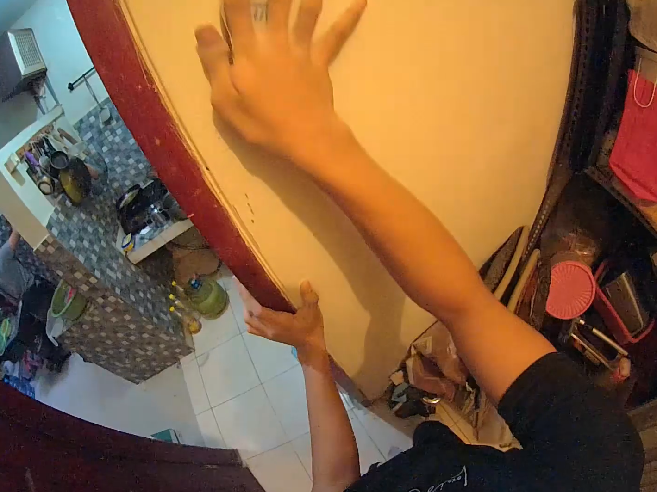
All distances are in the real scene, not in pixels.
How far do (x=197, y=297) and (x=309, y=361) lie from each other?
67.35 inches

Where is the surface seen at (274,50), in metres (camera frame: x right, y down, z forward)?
(-0.041, -0.144, 0.171)

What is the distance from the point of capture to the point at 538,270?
69.2 centimetres

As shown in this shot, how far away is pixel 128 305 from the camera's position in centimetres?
134.0

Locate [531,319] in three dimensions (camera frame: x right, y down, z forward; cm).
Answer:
(55.3, 20.4, 61.2)

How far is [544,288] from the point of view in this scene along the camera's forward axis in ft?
2.107

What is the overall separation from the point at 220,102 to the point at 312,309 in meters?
0.315

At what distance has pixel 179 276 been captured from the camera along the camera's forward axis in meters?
1.836

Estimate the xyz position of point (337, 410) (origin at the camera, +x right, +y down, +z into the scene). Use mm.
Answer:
(14, 268, 407)

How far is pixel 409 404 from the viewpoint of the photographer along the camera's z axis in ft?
3.591

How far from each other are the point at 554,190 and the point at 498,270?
380mm

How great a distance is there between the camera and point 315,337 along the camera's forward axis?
1.389ft

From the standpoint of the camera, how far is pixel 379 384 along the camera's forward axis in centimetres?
124.1

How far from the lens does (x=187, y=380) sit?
5.393 feet

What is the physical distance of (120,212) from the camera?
5.204ft

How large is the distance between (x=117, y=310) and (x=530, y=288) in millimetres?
1916
